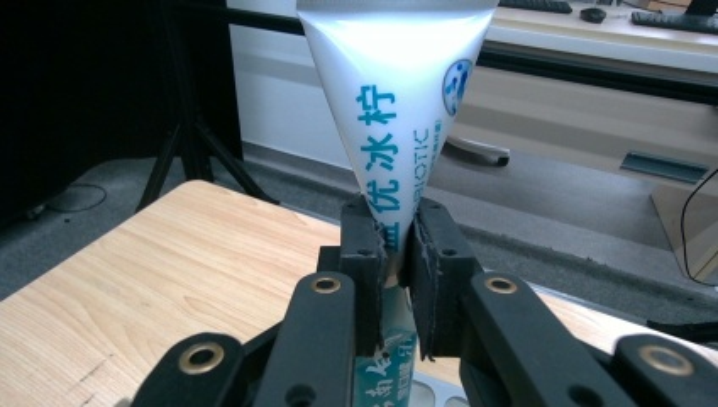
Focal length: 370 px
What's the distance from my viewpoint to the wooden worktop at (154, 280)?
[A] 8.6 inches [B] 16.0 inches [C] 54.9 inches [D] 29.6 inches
B

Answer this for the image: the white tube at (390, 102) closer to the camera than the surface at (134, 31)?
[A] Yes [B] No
A

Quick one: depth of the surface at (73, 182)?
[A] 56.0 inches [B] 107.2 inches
A

